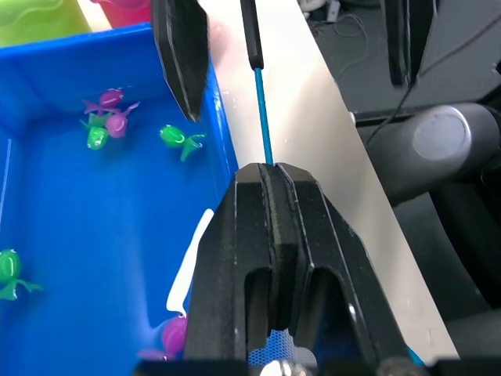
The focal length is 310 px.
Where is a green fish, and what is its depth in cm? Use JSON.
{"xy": [173, 136], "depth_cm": 25.8}
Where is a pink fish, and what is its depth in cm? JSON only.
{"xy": [117, 123], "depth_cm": 26.8}
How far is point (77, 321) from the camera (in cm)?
21.5
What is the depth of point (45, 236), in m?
0.240
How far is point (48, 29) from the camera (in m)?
0.264
